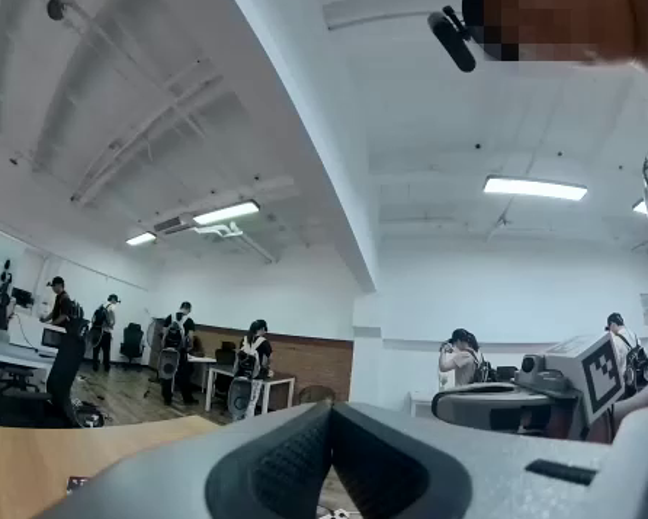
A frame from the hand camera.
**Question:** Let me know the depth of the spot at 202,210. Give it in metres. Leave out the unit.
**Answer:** 3.5

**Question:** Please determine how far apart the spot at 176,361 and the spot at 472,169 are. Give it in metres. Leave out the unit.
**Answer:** 5.0

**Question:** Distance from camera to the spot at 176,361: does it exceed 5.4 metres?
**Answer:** No

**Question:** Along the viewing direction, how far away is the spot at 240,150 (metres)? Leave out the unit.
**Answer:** 2.7

